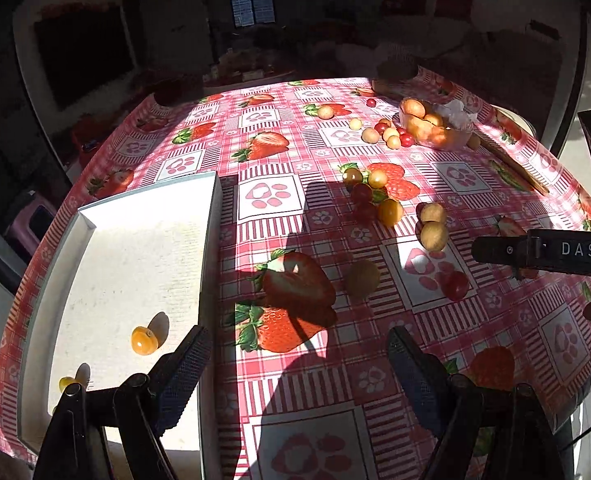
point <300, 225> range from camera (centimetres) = 23.2
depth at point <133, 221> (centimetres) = 25.6
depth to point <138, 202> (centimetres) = 25.3
